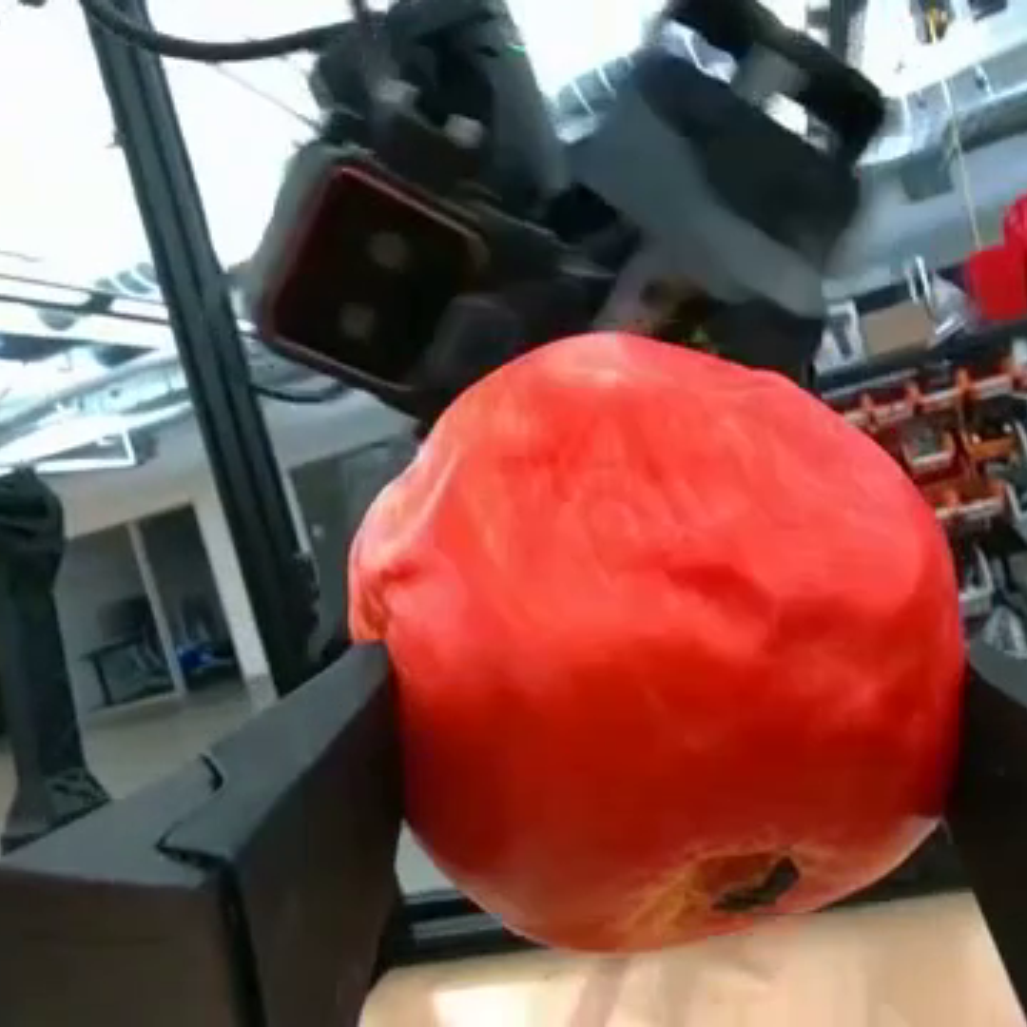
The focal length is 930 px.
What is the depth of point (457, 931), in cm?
63.4
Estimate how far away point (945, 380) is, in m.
2.041
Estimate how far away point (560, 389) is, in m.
0.098
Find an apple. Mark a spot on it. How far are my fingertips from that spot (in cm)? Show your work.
Where the fingertips would meet: pixel (663, 674), depth ≈ 10.9 cm
Apple: pixel (654, 643), depth ≈ 8.5 cm
Forward = object depth − fingertip depth = 8.5 − 10.9 = -2.4 cm
Right of the fingertips ≈ -0.3 cm
Down from the fingertips ≈ -0.7 cm
Total distance = √(forward² + right² + down²) = √((-2.4)² + (-0.3)² + (-0.7)²) = 2.5 cm
